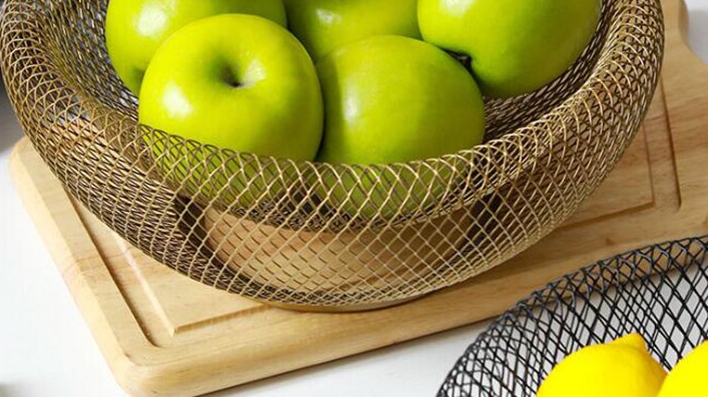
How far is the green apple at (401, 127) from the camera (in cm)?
79.5
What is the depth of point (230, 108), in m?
0.78
